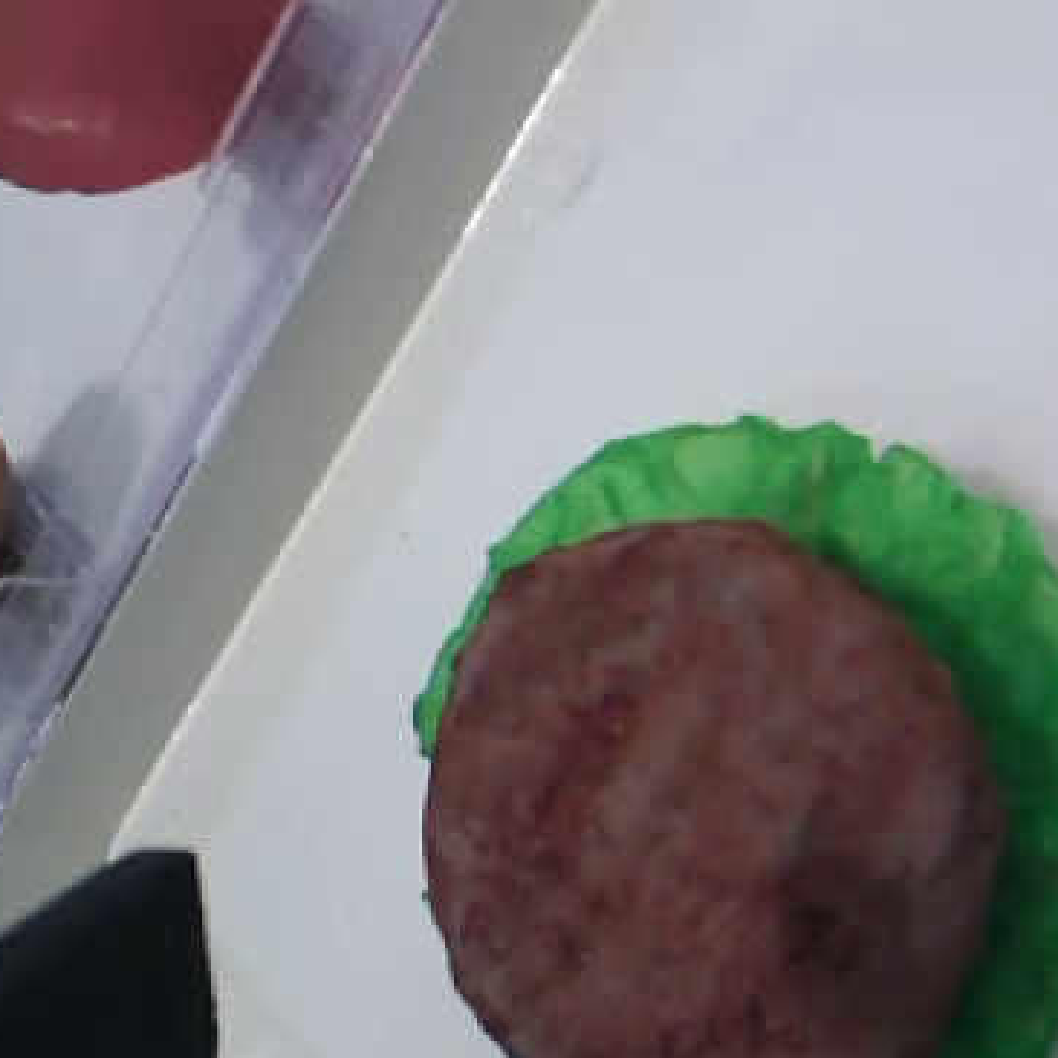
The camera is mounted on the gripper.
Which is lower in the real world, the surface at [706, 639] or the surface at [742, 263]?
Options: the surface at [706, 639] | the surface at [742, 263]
the surface at [742, 263]

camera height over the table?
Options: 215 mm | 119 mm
215 mm

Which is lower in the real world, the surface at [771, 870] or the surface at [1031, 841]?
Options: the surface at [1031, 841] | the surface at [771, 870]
the surface at [1031, 841]

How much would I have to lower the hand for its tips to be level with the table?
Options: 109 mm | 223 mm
109 mm

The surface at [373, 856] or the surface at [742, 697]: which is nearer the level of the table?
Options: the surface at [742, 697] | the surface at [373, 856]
the surface at [373, 856]

